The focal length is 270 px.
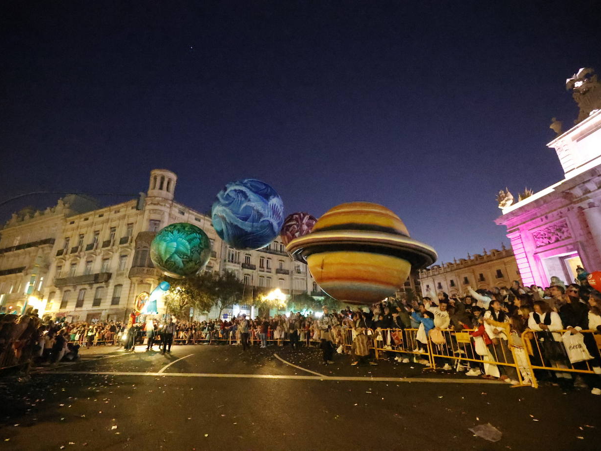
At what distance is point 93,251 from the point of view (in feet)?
112

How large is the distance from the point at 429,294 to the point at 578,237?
41316mm

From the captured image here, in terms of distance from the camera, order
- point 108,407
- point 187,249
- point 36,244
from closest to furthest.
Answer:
point 108,407, point 187,249, point 36,244

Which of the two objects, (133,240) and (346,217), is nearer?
(346,217)

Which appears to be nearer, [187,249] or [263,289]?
[187,249]

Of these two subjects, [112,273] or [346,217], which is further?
[112,273]

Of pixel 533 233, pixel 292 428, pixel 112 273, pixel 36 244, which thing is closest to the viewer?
pixel 292 428

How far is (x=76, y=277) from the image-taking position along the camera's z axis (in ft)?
109

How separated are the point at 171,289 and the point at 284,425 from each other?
85.7 ft

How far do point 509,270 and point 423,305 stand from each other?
43.6 m

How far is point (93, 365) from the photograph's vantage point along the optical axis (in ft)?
33.5

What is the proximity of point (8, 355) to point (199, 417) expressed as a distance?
853cm

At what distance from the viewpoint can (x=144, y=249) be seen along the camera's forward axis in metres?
30.4

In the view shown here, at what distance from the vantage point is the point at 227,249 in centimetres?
4077

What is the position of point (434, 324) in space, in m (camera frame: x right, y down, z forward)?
(3.99, 2.94, 8.16)

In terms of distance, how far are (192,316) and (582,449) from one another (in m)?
33.4

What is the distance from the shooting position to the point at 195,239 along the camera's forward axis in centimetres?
820

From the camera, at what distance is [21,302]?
121 ft

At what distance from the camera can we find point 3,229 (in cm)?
4550

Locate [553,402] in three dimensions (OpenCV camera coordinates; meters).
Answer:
(4.06, 2.85, 4.43)

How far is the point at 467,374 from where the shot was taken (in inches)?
268

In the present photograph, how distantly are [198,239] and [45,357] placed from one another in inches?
358

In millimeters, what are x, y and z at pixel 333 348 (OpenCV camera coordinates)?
(1787, 6639, 14666)
